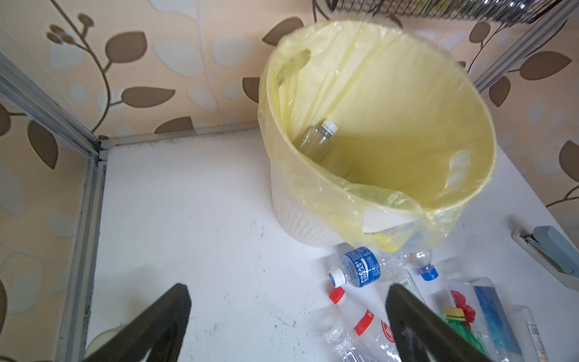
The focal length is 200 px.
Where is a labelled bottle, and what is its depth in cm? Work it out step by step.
Pixel: (314, 146)
Edges: (307, 130), (331, 147)
Apparent span = √((331 − 307)² + (147 − 130)²) = 29 px
Physical span ≈ 6.1 cm
Depth = focal length × physical span ÷ apparent span = 200 × 6.1 ÷ 29 = 42.1 cm
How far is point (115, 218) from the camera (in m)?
0.42
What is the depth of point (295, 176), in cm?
19.6
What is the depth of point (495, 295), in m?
0.38
